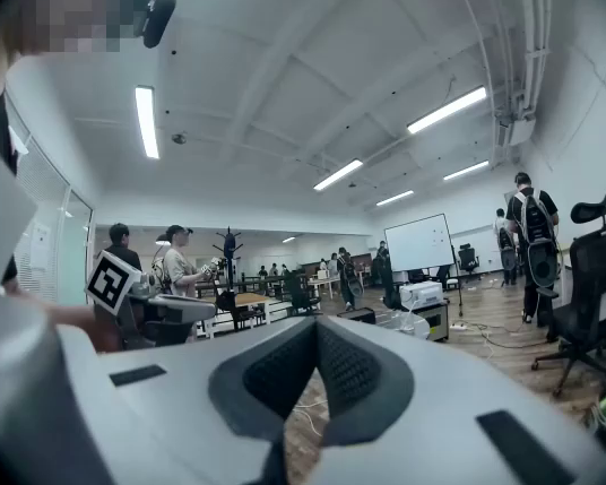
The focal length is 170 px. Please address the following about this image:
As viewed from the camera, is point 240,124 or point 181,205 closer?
point 240,124

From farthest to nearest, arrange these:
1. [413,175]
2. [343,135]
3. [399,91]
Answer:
1. [413,175]
2. [343,135]
3. [399,91]

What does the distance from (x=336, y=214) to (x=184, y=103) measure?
4.70 metres

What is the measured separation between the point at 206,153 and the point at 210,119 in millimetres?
982

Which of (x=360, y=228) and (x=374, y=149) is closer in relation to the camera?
(x=374, y=149)

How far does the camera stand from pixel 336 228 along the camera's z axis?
16.858 feet

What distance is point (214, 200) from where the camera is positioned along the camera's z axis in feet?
11.54

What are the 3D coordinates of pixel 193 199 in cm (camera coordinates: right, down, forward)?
(-237.4, -89.8, 330.1)

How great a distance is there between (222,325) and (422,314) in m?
3.51

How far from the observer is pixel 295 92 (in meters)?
2.18

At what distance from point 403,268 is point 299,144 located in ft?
11.04

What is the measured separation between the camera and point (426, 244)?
2.65 meters

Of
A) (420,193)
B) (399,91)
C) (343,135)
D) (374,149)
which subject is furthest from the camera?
(420,193)

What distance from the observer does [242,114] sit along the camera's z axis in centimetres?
242.5

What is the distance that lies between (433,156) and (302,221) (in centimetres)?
396.4

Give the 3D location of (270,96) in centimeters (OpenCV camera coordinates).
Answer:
(-57.0, -238.2, 223.3)

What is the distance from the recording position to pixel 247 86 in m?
1.97

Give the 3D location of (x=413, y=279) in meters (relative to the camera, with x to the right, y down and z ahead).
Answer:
(2.968, 1.053, 4.056)

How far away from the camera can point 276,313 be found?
4.11 metres

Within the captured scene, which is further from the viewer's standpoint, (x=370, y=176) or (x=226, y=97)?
(x=370, y=176)

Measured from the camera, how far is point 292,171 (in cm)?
408.5

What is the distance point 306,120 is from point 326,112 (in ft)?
1.29

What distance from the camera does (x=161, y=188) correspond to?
298.8 centimetres
